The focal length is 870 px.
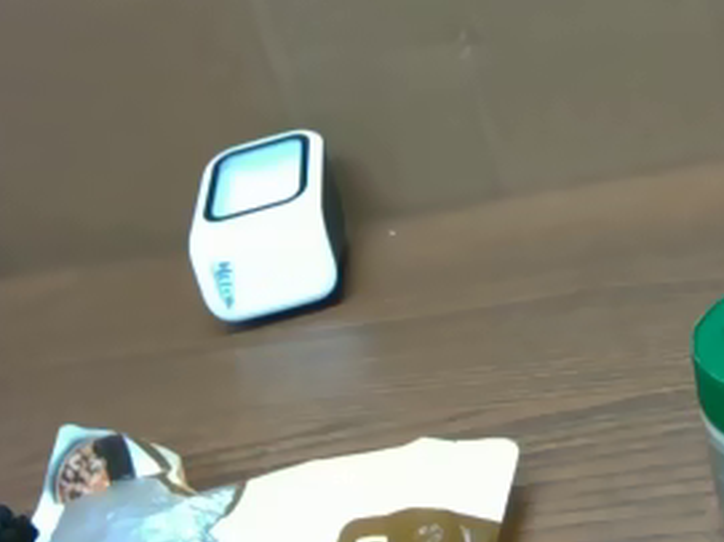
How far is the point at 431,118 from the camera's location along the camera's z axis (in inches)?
24.83

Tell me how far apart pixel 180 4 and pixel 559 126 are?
29.2cm

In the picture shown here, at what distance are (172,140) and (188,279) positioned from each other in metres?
0.114

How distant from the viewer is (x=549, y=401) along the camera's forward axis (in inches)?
16.12

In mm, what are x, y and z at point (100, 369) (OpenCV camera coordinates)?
(-169, 64, 603)

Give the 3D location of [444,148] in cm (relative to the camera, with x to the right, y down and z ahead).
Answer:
(6.3, -9.1, 63.9)

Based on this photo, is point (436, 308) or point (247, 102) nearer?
point (436, 308)

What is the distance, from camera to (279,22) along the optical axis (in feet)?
2.073

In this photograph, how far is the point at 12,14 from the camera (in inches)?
27.83

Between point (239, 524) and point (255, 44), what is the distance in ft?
1.305

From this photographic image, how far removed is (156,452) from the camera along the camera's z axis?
41.2cm

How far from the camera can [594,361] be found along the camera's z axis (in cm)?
42.4

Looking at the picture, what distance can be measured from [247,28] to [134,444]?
0.345m

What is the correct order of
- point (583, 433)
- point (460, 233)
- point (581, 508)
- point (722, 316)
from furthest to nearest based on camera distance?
point (460, 233)
point (583, 433)
point (581, 508)
point (722, 316)

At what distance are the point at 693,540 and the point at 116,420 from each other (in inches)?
13.71

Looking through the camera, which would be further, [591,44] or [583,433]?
[591,44]

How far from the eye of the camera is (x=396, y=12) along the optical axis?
59.8 cm

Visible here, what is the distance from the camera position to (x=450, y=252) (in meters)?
0.585

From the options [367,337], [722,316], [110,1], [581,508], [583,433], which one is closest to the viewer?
[722,316]

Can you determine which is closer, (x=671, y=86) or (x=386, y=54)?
(x=671, y=86)

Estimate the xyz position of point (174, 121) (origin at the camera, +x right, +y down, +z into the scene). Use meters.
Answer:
(-0.144, -0.119, 0.706)

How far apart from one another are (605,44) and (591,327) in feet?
0.709

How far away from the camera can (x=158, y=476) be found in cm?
40.1
